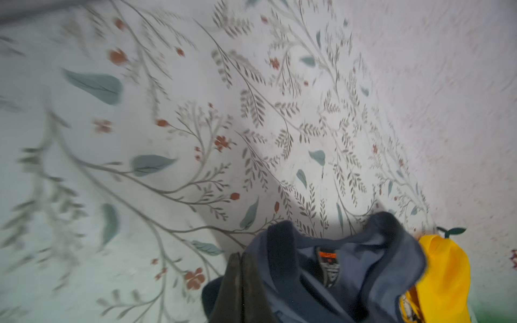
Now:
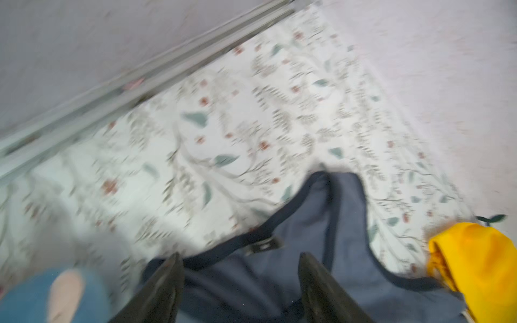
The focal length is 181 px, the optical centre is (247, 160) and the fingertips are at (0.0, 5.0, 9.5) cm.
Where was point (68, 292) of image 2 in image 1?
out of view
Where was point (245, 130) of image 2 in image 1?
[194, 116]
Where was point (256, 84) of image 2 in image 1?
[218, 44]
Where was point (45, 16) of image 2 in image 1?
out of view
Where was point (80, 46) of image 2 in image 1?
out of view
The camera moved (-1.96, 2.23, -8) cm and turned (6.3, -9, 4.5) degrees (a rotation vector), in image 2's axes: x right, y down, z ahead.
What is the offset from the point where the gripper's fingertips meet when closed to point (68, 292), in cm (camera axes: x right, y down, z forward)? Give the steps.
In image 1: out of view, so can't triangulate
Depth by eye ≈ 11.0 cm
Right of the camera ≈ -10.9 cm
Down from the camera ≈ 7.6 cm
From the fingertips = (right, down, depth) - fingertips = (-10.9, 7.6, 11.0) - (0.0, 5.0, 9.5) = (-10.9, 2.6, 1.5) cm
Is that point where the fingertips would close? no
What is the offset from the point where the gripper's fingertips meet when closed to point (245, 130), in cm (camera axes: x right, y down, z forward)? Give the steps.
In image 1: (194, 116)
Lens distortion: small
With the camera's turn undone = (194, 116) rotated by (-6.3, 9, -4.5) degrees = (222, 141)
Disparity in x = 222 - 245 = -23 px
Pixels from centre = 222 - 247 = -25 px
Depth = (focal length · move right - pixels from centre · move ahead) / disparity = (181 · (-1.96) - (-25) · (-8)) / (-23) = (-354.76 - 200) / (-23) = -554.76 / (-23) = 24.1 cm
Right of the camera ≈ -0.2 cm
Down from the camera ≈ -3.7 cm
From the fingertips = (right, down, depth) - fingertips = (-0.2, -3.7, 24.1) - (0.0, 5.0, 9.5) = (-0.2, -8.7, 14.6) cm
Is that point where the fingertips would close? no
